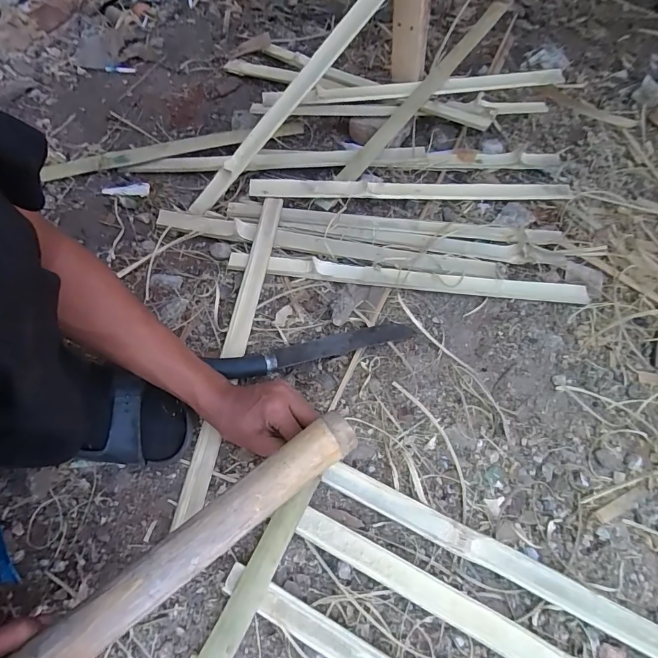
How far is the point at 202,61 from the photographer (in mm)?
754

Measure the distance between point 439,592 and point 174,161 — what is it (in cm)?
67.5

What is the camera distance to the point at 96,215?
59.9 cm

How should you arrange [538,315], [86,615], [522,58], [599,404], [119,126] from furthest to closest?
[522,58] > [119,126] > [538,315] > [599,404] > [86,615]

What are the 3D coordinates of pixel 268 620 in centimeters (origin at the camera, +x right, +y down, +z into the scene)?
(-5.7, 27.6, 38.2)

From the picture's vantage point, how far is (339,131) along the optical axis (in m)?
0.737

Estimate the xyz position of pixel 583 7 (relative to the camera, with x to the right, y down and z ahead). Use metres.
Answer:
(0.582, -0.735, 0.924)

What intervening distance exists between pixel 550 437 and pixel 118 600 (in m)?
0.461

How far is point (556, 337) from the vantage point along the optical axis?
533mm

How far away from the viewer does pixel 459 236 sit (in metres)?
0.594

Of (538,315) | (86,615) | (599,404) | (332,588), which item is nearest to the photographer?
(86,615)

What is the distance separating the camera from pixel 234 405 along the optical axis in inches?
16.89

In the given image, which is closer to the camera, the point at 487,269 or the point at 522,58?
the point at 487,269

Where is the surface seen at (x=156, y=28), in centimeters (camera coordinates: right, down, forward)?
(-33.7, -58.6, 78.9)

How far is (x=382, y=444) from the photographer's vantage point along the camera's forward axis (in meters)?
0.469

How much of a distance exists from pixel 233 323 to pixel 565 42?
92.6 cm

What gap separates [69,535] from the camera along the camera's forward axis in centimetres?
42.4

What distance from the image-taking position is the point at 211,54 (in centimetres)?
75.7

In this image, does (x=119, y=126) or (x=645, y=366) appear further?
(x=119, y=126)

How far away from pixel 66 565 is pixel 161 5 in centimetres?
98.0

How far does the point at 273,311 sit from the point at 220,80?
0.489m

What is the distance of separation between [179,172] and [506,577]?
2.287 feet

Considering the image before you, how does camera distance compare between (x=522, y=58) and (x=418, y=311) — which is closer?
(x=418, y=311)
